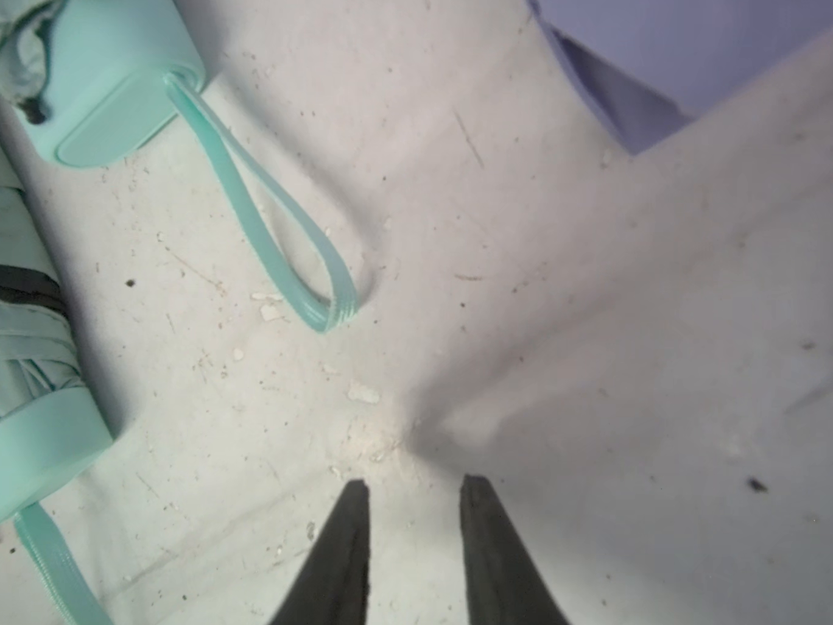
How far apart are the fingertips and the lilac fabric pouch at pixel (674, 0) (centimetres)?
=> Looks like 10 cm.
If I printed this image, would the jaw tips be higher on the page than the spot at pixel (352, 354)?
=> No.
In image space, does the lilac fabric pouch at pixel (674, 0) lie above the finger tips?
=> Yes.
